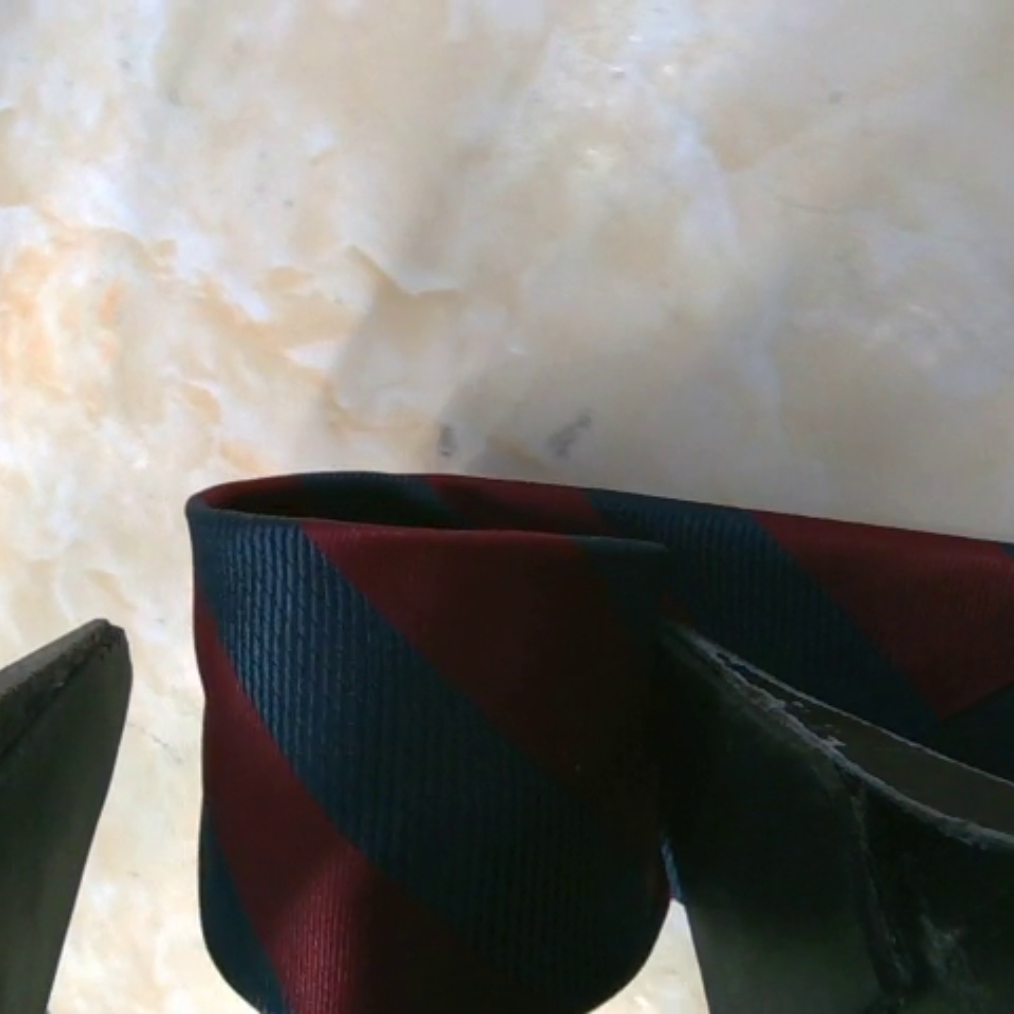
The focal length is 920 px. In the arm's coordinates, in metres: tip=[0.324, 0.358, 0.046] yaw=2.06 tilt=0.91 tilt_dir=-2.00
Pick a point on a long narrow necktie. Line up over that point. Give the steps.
Long narrow necktie: pixel (434, 611)
Spot straight below the gripper: (382, 638)
Gap right in the image: about 0.028 m
Gap up in the image: about 0.016 m
Image right, in the arm's axes = (cos(yaw), sin(yaw)) = (cos(2.06), sin(2.06)) = (-0.470, 0.883)
Image up, in the arm's axes = (-sin(yaw), cos(yaw)) = (-0.883, -0.470)
Move = gap right * image right + gap up * image up = 0.028 * (-0.470, 0.883) + 0.016 * (-0.883, -0.470) = (-0.027, 0.017) m
Goal = tip + move = (0.324, 0.358) + (-0.027, 0.017) = (0.297, 0.375) m
Length of the move = sqrt((-0.027)^2 + 0.017^2) = 0.032 m
Lined up already (within 0.02 m)? 0.032 >= 0.02, so no
